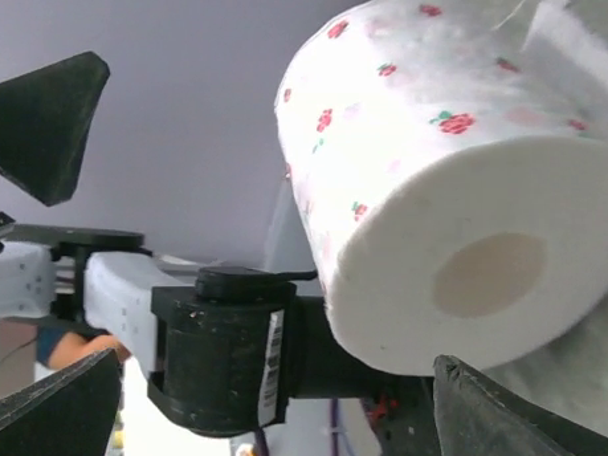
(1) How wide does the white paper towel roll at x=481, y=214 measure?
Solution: 3.8 in wide.
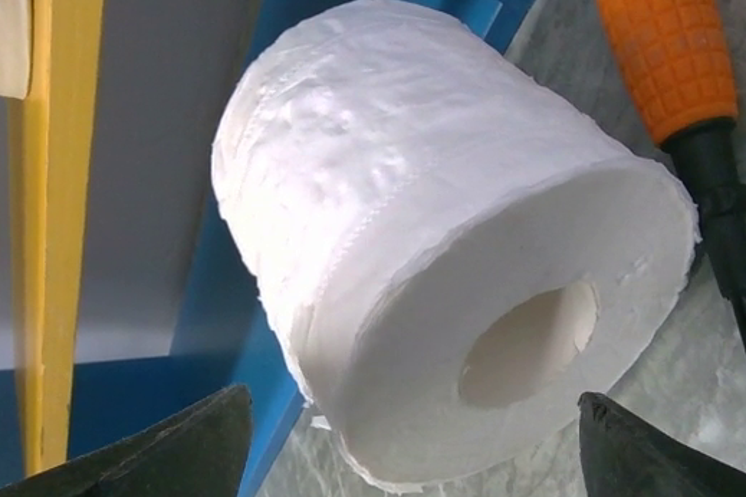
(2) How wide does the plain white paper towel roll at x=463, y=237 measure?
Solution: 3.5 in wide.
